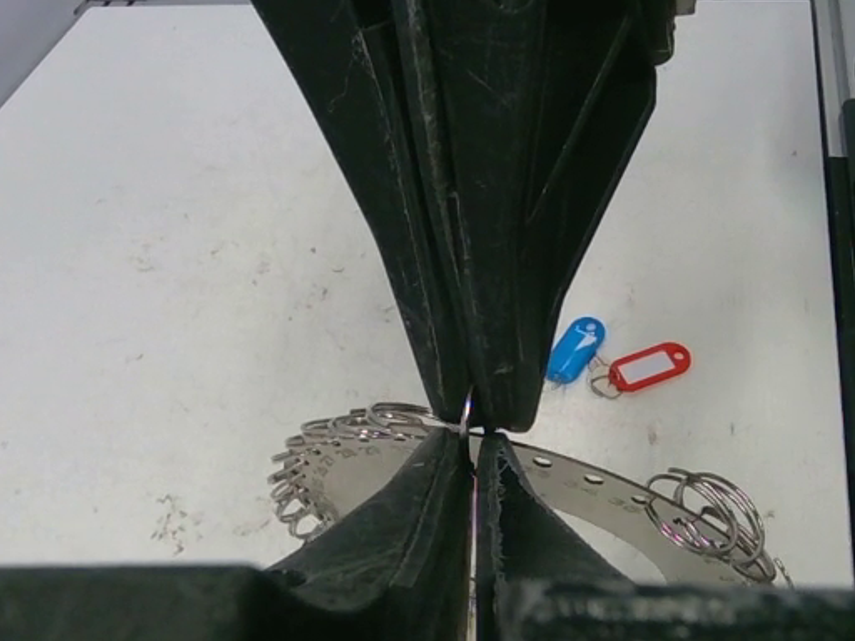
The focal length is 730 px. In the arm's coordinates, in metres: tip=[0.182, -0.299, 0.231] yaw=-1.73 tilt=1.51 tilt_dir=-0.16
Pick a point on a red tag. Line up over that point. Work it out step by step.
Red tag: pixel (660, 363)
Where the gripper would land: (472, 444)
Offset right in the image ≈ 0.073 m
Offset up in the image ≈ 0.169 m
Image right, in the arm's axes = (cos(yaw), sin(yaw)) = (cos(-1.73), sin(-1.73)) = (-0.159, -0.987)
Image up, in the arm's axes = (-sin(yaw), cos(yaw)) = (0.987, -0.159)
Move = offset right × image right + offset up × image up = 0.073 × (-0.159, -0.987) + 0.169 × (0.987, -0.159) = (0.155, -0.099) m
New position = tip + move = (0.182, -0.299) + (0.155, -0.099) = (0.337, -0.398) m
Length of the move = √(0.155² + (-0.099)²) = 0.184 m
Lined up to begin with (within 0.02 m)? 0.184 ≥ 0.02, so no
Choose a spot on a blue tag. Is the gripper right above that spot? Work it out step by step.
Blue tag: pixel (581, 338)
Where the gripper would land: (472, 444)
Offset right in the image ≈ 0.030 m
Offset up in the image ≈ 0.188 m
Image right, in the arm's axes = (cos(yaw), sin(yaw)) = (cos(-1.73), sin(-1.73)) = (-0.159, -0.987)
Image up, in the arm's axes = (-sin(yaw), cos(yaw)) = (0.987, -0.159)
Move = offset right × image right + offset up × image up = 0.030 × (-0.159, -0.987) + 0.188 × (0.987, -0.159) = (0.181, -0.060) m
New position = tip + move = (0.182, -0.299) + (0.181, -0.060) = (0.363, -0.359) m
Length of the move = √(0.181² + (-0.060)²) = 0.191 m
Lined up (within 0.02 m)? 0.191 ≥ 0.02, so no
